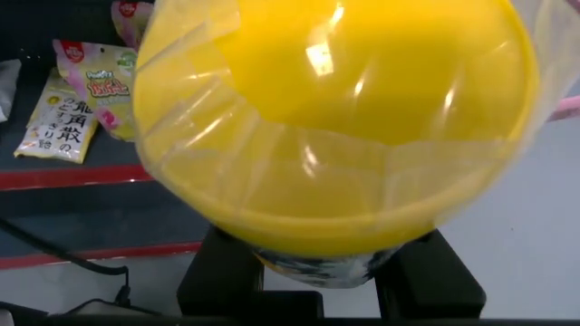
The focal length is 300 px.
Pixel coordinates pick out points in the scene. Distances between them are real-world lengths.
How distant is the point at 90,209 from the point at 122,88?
60.4cm

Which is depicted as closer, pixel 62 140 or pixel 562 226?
pixel 62 140

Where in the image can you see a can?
[335, 118]

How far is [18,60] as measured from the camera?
704 mm

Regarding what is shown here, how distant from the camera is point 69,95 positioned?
0.659 m

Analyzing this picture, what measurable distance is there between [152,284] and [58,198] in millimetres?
413

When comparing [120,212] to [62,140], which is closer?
[62,140]

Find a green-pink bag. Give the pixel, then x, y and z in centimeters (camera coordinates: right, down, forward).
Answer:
(108, 91), at (-33.5, -13.7, 55.4)

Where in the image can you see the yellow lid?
(363, 62)

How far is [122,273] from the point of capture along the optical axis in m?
0.960

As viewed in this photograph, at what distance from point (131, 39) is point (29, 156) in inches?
12.40

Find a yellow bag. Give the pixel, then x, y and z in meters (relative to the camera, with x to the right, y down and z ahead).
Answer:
(59,127), at (-0.477, -0.078, 0.620)

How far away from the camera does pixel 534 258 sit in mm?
1111

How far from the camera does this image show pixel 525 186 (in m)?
1.265

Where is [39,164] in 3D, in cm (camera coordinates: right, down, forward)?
(-50.4, 0.0, 60.3)

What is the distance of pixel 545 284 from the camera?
106.5cm

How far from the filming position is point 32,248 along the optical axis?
3.005 feet

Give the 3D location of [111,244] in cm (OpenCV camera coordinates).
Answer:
(-54.3, 24.7, 91.9)

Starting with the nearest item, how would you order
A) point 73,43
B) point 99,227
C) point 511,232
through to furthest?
point 73,43 → point 99,227 → point 511,232

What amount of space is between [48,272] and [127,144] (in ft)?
2.145

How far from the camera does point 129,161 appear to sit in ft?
2.046
